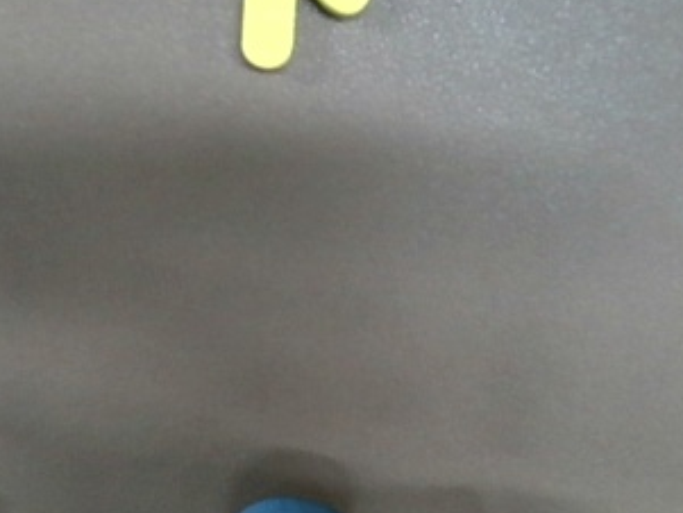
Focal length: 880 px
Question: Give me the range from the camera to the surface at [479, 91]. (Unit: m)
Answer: 0.152

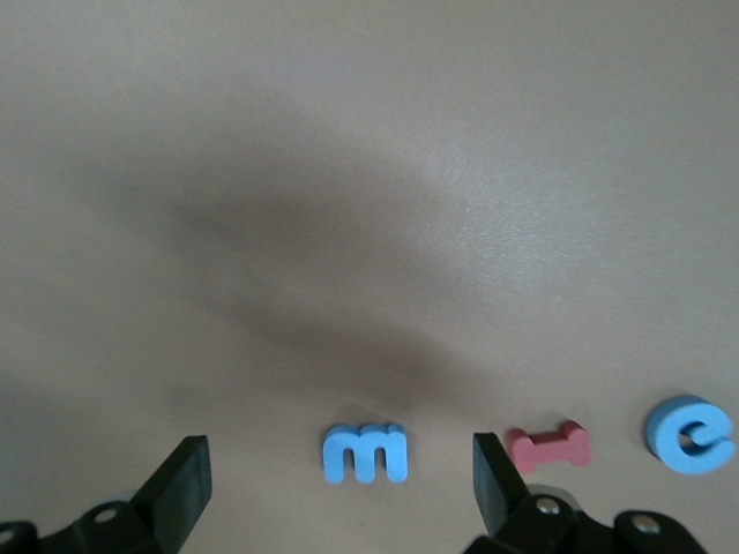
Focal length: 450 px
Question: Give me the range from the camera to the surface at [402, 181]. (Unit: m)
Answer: 0.179

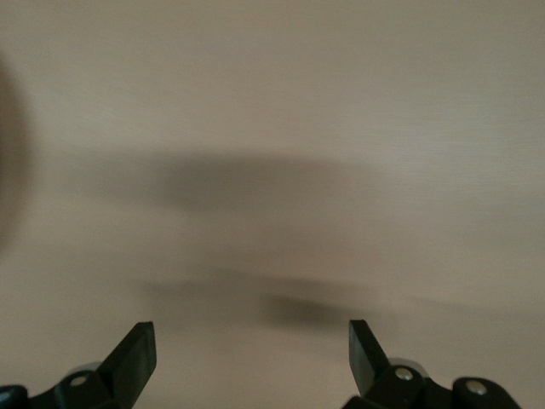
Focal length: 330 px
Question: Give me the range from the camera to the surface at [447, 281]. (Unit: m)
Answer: 0.181

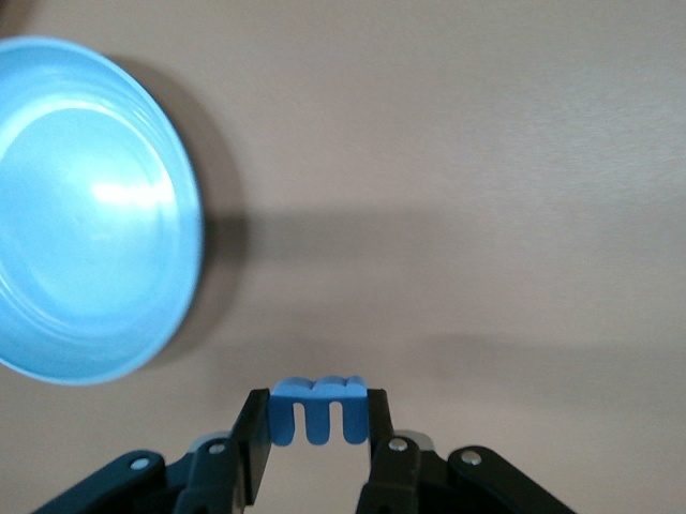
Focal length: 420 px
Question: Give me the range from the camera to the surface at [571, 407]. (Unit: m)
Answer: 0.214

